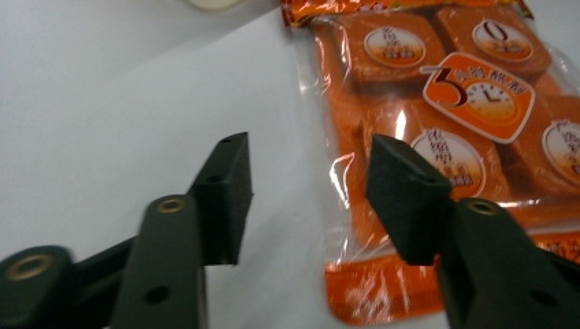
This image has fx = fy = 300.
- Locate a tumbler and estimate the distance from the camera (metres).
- There isn't a tumbler in this view.
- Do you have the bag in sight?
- Yes.
